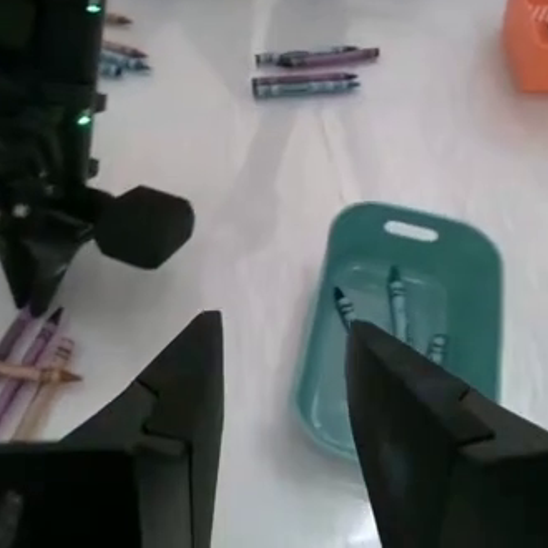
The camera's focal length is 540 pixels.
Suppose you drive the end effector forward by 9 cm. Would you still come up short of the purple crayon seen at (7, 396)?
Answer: Yep.
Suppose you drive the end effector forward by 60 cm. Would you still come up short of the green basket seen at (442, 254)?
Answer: Nope.
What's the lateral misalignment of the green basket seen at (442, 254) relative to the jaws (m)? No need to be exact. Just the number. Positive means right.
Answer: +0.12
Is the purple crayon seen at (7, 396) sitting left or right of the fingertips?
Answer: left
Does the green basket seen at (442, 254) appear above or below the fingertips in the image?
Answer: Above.
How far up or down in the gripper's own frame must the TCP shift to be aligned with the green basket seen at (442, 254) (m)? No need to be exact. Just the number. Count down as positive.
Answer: +0.07
